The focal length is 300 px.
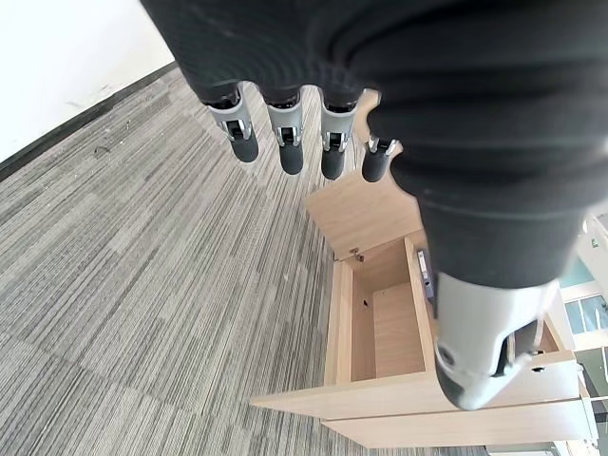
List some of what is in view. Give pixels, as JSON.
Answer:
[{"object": "cabinet", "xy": [381, 322]}]

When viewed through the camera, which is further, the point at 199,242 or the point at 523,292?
the point at 199,242

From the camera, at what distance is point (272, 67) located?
0.230ft

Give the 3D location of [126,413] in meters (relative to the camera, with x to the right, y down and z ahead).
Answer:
(-0.373, 0.345, 0.605)

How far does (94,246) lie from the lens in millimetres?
671

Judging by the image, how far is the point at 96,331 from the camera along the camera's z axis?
24.21 inches

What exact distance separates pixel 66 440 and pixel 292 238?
0.95m

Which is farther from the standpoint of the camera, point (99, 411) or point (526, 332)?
point (99, 411)

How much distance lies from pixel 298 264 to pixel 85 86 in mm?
897

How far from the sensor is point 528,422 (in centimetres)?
74.6

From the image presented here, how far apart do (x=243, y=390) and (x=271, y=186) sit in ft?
2.75

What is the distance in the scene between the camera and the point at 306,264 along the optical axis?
1.35m

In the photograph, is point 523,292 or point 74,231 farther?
point 74,231

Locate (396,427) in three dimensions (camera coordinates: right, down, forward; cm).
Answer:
(26.8, 57.1, 92.7)

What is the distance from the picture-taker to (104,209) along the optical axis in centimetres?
71.7

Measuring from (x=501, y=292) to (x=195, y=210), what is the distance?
3.157 ft

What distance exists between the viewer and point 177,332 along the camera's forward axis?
745 millimetres

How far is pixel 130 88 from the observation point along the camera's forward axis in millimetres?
900
